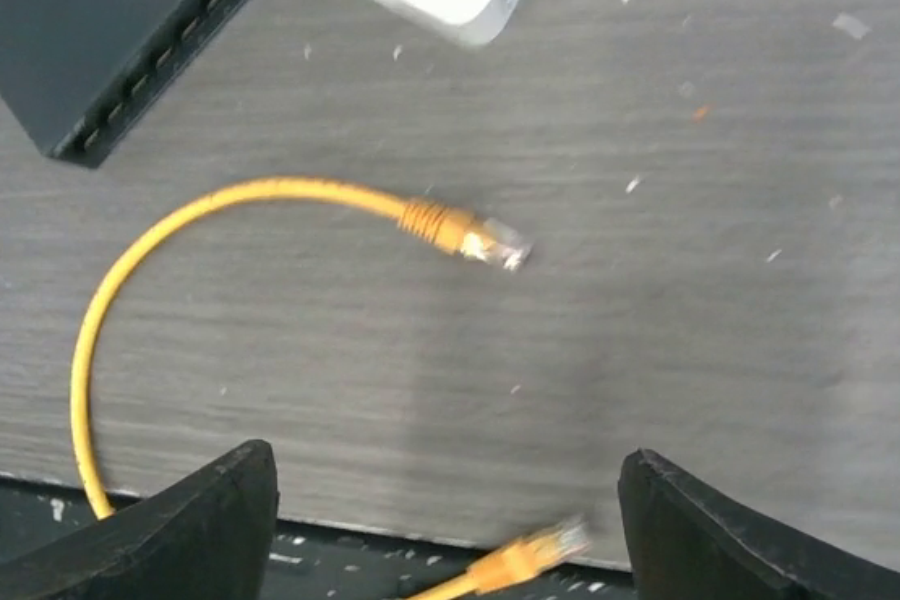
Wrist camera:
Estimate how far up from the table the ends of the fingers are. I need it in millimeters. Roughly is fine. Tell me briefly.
The drop is 94 mm.
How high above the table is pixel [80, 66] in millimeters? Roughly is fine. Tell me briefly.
It's 24 mm up.
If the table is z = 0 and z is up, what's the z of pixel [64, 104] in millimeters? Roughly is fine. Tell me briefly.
It's 24 mm up.
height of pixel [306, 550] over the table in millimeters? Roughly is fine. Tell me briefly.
It's 0 mm up.
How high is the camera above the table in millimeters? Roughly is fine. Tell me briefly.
It's 236 mm up.
